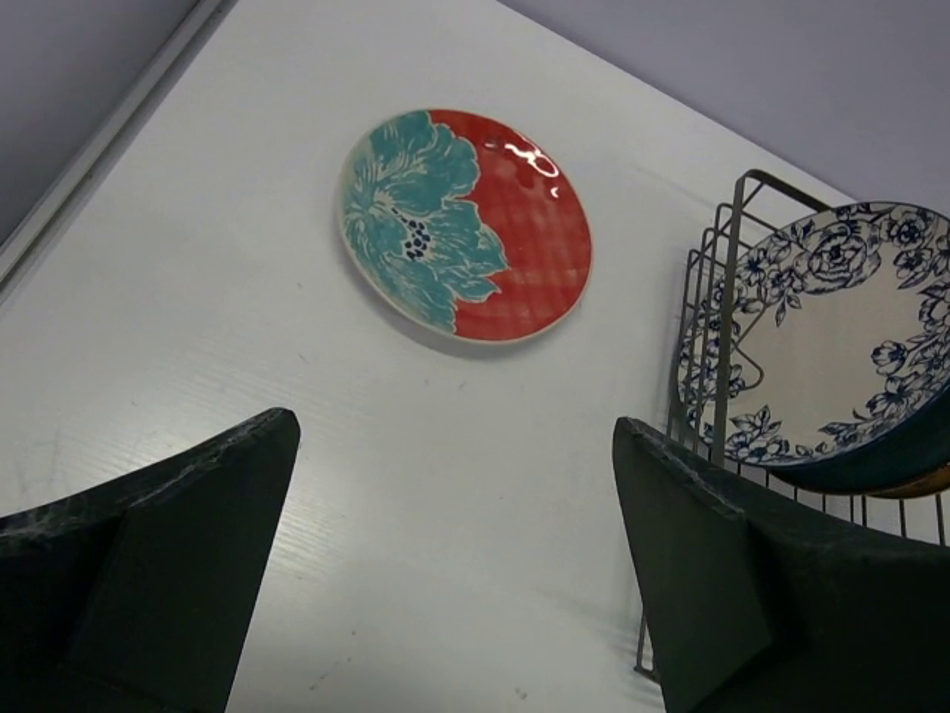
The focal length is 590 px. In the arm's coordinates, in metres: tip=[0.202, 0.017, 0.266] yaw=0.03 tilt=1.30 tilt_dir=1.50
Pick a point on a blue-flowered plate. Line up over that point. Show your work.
Blue-flowered plate: pixel (842, 296)
Where the gripper would land: (328, 534)
Offset right in the image ≈ 0.330 m
Offset up in the image ≈ 0.166 m
Image right, in the arm's axes = (cos(yaw), sin(yaw)) = (cos(0.03), sin(0.03)) = (1.000, 0.030)
Image up, in the arm's axes = (-sin(yaw), cos(yaw)) = (-0.030, 1.000)
Move = offset right × image right + offset up × image up = 0.330 × (1.000, 0.030) + 0.166 × (-0.030, 1.000) = (0.325, 0.176) m
New position = tip + move = (0.202, 0.017) + (0.325, 0.176) = (0.527, 0.193) m
Length of the move = √(0.325² + 0.176²) = 0.370 m
Lined up before moving (within 0.02 m)? 0.370 ≥ 0.02, so no
